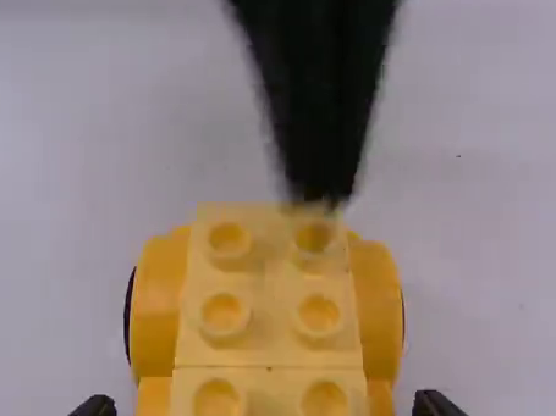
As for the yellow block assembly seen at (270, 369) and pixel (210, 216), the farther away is pixel (210, 216).
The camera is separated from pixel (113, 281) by 132 mm.
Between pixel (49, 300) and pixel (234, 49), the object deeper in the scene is pixel (234, 49).
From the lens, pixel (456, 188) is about 167 mm away.
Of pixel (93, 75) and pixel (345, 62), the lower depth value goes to pixel (345, 62).
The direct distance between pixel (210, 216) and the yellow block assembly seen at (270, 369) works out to 34 mm.
